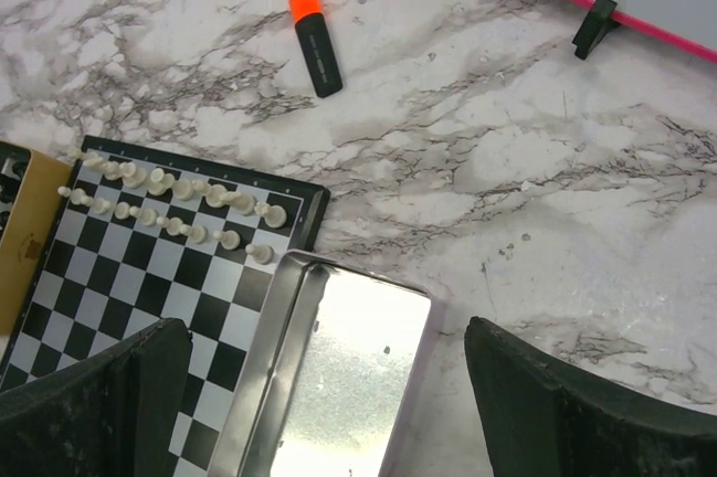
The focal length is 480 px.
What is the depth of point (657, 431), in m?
0.061
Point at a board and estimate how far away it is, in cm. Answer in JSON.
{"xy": [126, 275], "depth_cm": 42.7}
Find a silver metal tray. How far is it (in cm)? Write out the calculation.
Location: (334, 363)
Edge pixels: (240, 377), (395, 429)
Size in pixels = √((395 − 240)² + (429 − 377)²) = 163 px
True size ≈ 11.7 cm
Distance = focal length × true size / size in pixels = 480 × 11.7 / 163 = 34.5 cm
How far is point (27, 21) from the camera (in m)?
0.584
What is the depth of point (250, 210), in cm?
39.0
